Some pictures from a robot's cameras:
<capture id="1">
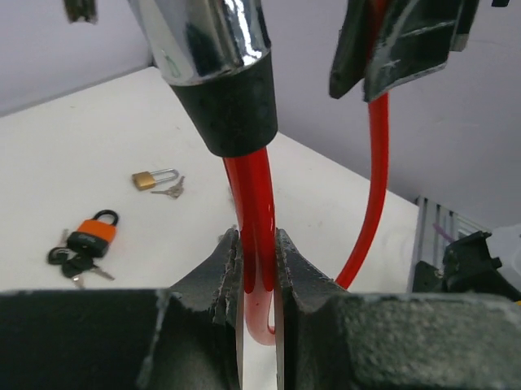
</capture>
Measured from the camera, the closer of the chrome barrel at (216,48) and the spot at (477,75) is the chrome barrel at (216,48).
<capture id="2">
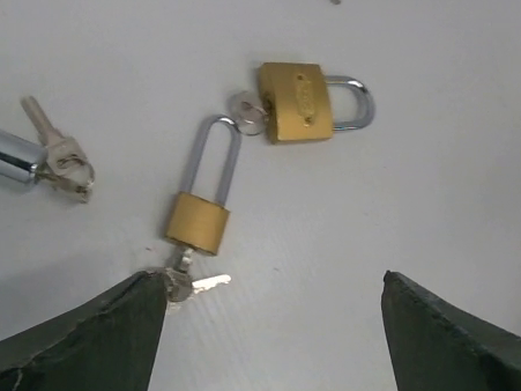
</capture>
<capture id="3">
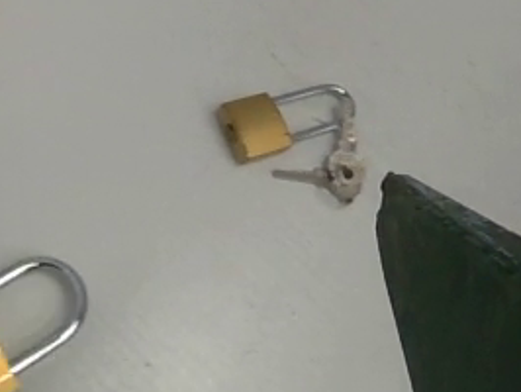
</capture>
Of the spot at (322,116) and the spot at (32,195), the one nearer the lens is the spot at (32,195).
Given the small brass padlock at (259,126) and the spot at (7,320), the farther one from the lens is the small brass padlock at (259,126).
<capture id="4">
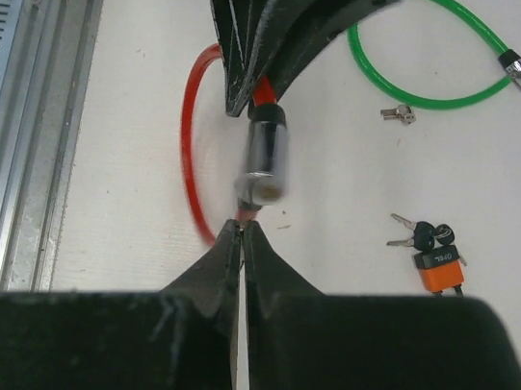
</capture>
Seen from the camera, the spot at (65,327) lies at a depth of three centimetres.
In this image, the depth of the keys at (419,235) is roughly forty-three centimetres.
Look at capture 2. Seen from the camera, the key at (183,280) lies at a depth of twenty-three centimetres.
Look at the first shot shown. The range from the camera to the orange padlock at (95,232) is thirty-nine centimetres.
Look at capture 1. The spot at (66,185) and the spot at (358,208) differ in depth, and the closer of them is the spot at (66,185).
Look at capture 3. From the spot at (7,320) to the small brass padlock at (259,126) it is fourteen centimetres.
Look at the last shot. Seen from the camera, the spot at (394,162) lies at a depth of forty-six centimetres.
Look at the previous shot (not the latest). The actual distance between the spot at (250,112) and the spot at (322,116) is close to five centimetres.
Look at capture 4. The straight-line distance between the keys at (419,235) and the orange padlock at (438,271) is four centimetres.
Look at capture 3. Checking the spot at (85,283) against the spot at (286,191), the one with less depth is the spot at (85,283).
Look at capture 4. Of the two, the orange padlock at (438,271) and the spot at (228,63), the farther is the orange padlock at (438,271).
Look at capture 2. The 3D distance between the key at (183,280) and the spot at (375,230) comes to fourteen centimetres.
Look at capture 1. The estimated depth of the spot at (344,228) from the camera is fifty-six centimetres.
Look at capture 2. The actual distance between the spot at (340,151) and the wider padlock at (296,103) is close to five centimetres.
